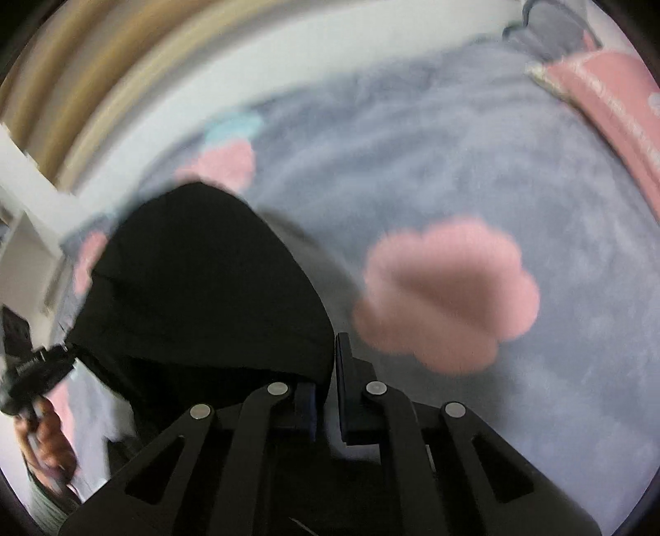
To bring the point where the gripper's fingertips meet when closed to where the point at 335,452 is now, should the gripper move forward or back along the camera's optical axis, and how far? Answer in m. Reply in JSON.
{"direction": "forward", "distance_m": 0.023}

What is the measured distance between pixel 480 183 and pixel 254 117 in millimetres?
420

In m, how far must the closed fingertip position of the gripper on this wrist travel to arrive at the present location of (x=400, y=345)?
0.072

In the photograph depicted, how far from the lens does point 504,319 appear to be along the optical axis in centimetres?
15.2

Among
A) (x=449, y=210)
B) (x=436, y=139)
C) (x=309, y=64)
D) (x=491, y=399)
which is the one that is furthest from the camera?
(x=309, y=64)

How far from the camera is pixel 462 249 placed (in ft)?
0.619

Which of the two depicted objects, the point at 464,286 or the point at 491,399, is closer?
the point at 491,399

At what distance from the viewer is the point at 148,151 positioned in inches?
18.39

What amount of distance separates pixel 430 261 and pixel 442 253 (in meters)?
0.012

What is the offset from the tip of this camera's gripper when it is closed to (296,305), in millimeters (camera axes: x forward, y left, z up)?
(9, 19, 19)

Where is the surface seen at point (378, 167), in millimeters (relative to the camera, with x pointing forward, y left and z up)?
(265, -56, 120)

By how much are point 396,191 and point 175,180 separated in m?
0.445

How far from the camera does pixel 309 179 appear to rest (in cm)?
29.9

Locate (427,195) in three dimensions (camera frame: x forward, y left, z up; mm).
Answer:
(226, -95, 76)

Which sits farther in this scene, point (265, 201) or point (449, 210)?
point (265, 201)

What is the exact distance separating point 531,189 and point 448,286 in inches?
5.54

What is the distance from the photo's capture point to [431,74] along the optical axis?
0.296 meters

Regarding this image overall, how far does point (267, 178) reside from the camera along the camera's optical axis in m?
0.337

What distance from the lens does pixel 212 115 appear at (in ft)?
1.449

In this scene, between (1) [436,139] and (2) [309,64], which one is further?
(2) [309,64]

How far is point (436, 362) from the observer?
161 mm

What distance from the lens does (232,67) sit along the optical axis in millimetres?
355

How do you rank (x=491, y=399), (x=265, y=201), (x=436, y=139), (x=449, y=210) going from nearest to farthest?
(x=491, y=399)
(x=449, y=210)
(x=436, y=139)
(x=265, y=201)

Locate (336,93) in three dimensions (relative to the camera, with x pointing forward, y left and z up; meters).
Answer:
(0.356, -0.012, 0.308)

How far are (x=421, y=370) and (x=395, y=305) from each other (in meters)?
0.054

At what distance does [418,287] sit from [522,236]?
0.349 ft

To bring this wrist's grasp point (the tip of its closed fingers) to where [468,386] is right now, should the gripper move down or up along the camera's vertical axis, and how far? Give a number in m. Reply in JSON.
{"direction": "down", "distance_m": 0.041}
